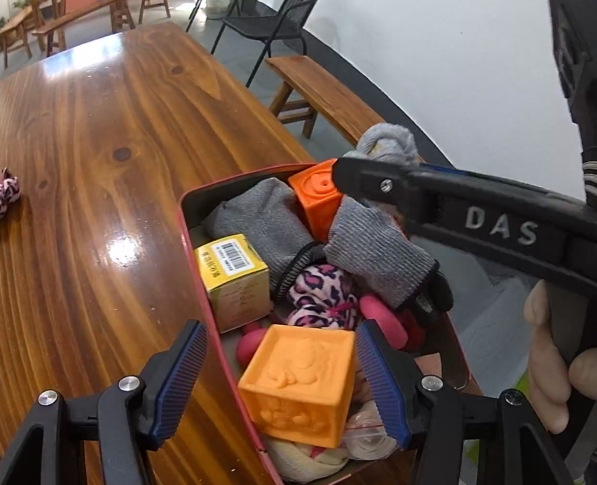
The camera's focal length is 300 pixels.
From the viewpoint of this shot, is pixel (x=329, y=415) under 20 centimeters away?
yes

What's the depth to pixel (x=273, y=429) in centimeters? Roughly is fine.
Looks like 15 centimeters.

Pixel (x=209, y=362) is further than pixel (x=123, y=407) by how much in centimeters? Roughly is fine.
I'd say 16 centimeters.

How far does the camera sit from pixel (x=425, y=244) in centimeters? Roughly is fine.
I'd say 132 centimeters.

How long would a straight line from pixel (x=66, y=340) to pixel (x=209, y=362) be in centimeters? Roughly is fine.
About 13 centimeters, straight-line.

